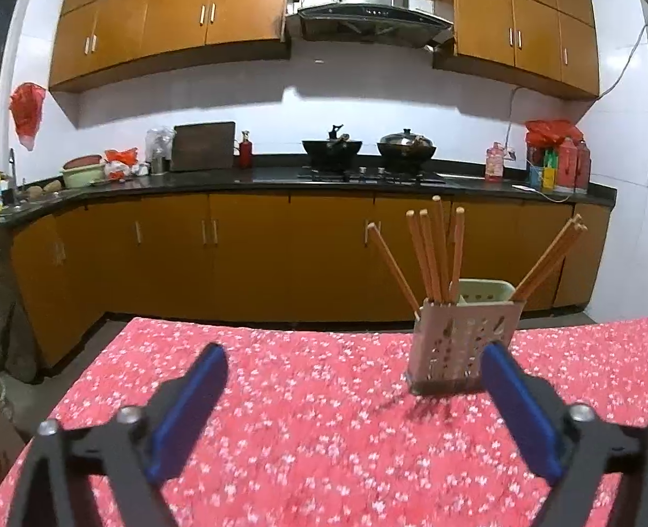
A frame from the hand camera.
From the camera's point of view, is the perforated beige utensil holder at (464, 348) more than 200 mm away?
Yes.
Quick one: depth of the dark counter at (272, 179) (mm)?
Roughly 1496 mm from the viewpoint.
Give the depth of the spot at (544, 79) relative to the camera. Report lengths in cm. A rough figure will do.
It's 142 cm away.
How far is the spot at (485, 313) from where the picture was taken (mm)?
The camera is 351 mm from the spot at (485, 313).
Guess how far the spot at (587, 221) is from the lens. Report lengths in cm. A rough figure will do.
That's 147 cm.
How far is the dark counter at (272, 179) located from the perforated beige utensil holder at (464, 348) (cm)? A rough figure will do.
Around 130 cm.
